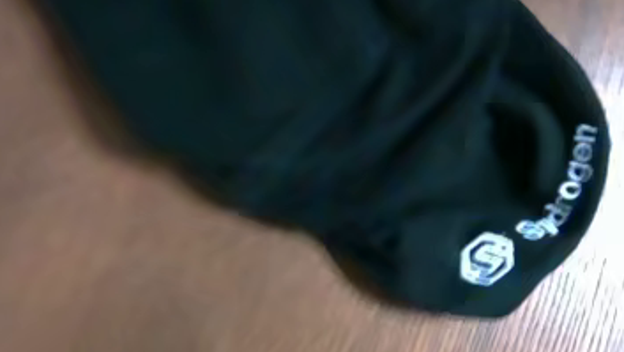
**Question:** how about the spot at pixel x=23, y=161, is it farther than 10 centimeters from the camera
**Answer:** yes

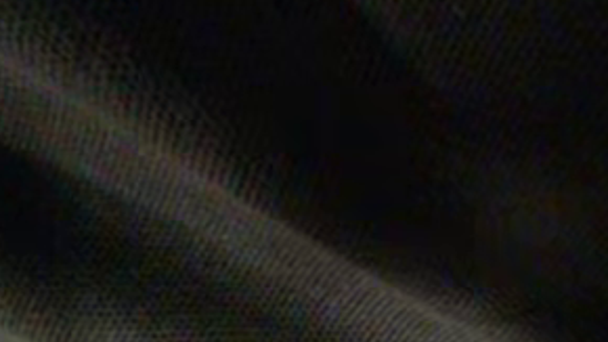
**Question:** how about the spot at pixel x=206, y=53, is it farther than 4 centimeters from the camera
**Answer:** yes

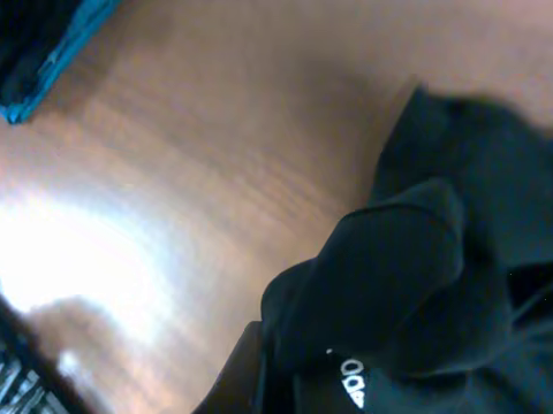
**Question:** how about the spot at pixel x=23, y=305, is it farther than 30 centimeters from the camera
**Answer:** yes

